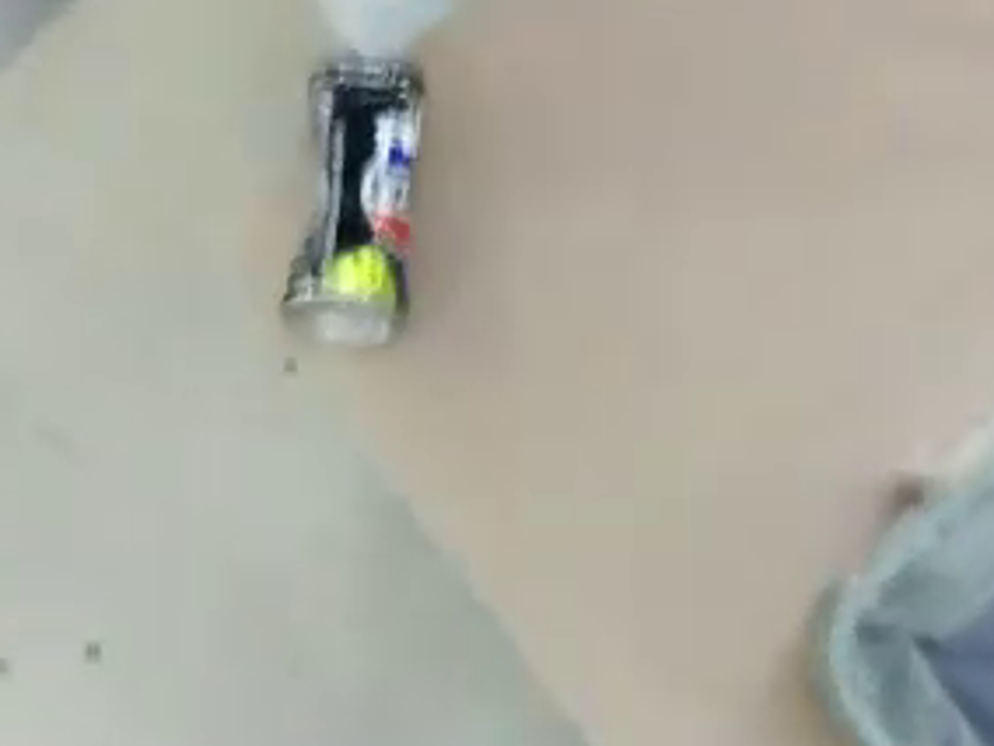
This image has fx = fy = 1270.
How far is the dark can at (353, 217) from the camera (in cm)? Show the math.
Real size ≈ 11.9 cm
Opposite edges: (341, 340), (369, 58)
Size in the image = √((369 - 341)² + (340 - 58)²) = 283 px
Depth = focal length × real size / size in the image = 1270 × 11.9 / 283 = 53.4 cm
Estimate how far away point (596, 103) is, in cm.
52.9
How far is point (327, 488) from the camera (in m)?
1.501
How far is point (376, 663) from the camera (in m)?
1.447
